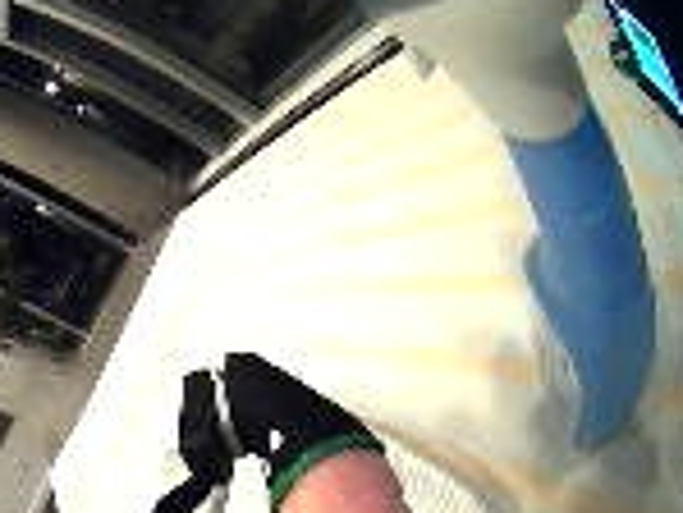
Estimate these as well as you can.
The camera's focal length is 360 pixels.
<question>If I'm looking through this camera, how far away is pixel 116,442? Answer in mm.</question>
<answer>Approximately 513 millimetres.</answer>
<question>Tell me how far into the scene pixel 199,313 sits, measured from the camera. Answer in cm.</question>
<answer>I'd say 59.9 centimetres.</answer>
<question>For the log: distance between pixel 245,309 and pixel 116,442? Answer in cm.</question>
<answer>roughly 37.2 centimetres</answer>
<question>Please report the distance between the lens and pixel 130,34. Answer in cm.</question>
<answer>It's about 181.2 centimetres away.</answer>
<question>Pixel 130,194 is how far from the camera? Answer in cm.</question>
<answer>Roughly 244.1 centimetres.</answer>
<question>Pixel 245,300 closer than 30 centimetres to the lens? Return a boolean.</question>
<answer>False</answer>
